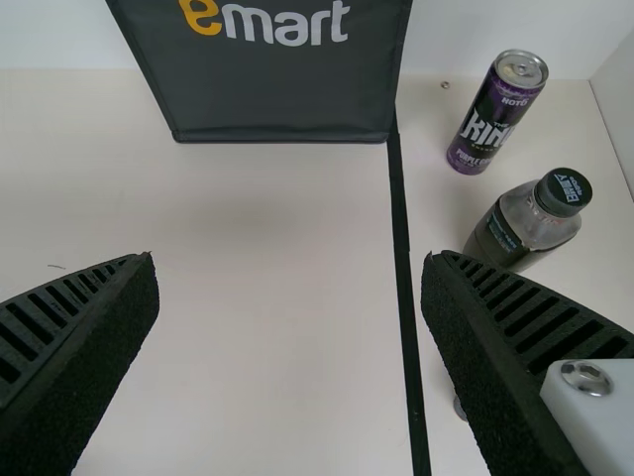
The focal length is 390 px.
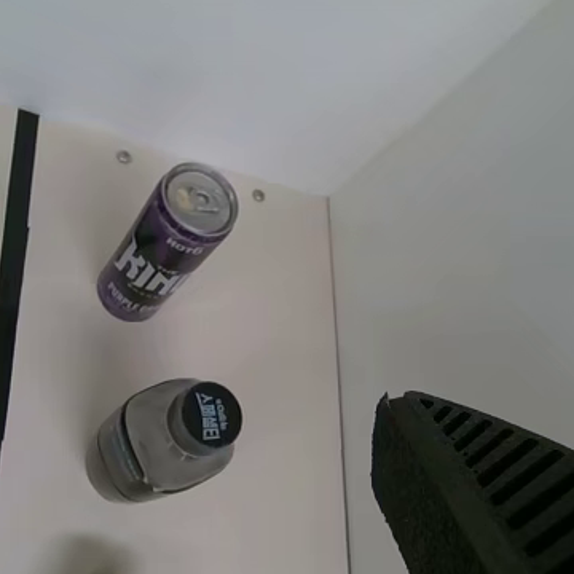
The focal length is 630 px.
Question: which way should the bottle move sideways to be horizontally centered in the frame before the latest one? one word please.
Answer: Left

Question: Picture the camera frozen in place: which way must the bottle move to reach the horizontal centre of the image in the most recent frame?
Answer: Right

